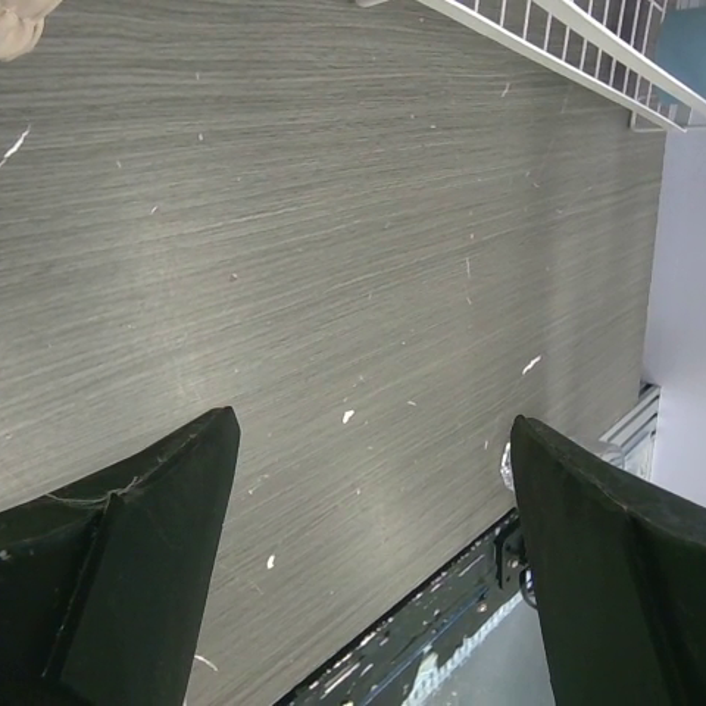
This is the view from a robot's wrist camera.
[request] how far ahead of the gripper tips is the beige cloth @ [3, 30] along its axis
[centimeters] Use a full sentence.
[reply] For the fingertips to be even with the beige cloth @ [3, 30], the arm must advance 5.5 centimeters.
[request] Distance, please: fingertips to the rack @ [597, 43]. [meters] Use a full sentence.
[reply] From the end effector fingertips to the rack @ [597, 43] it is 0.290 meters.
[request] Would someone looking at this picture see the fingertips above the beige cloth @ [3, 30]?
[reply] No.
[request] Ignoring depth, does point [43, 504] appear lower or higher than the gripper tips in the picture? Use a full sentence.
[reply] In the picture, point [43, 504] appears lower than the gripper tips.
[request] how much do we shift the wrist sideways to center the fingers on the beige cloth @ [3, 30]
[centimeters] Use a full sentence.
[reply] The left-right offset of the beige cloth @ [3, 30] with respect to the end effector is 8.3 centimeters to the left.
